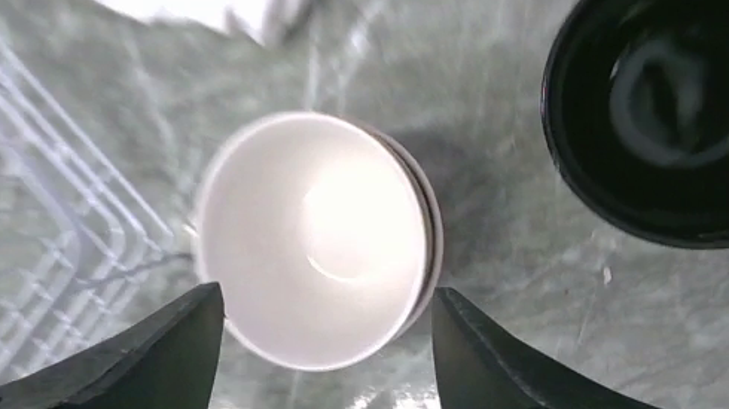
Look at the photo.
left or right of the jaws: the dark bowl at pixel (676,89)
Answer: Right.
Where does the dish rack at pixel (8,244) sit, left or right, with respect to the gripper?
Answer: Left.
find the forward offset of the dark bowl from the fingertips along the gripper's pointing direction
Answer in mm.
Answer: Approx. 121 millimeters.
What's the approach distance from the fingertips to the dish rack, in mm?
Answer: Approx. 189 millimeters.
